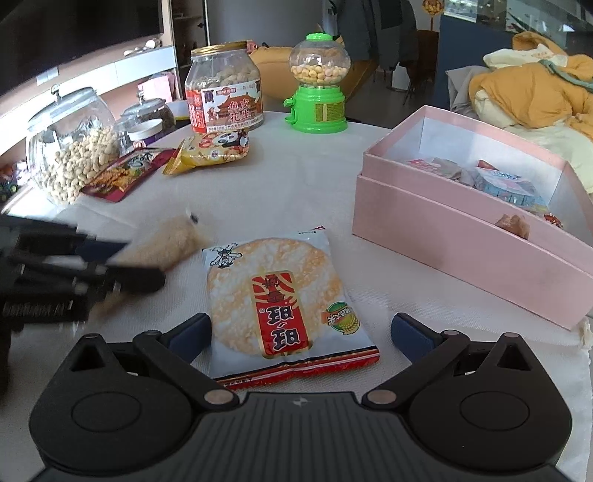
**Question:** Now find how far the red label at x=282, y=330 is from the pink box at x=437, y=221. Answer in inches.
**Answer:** 4.5

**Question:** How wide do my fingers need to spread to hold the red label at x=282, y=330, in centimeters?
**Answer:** 2.2

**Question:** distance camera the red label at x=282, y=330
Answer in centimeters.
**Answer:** 13.1

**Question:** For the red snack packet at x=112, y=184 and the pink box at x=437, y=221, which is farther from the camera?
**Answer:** red snack packet

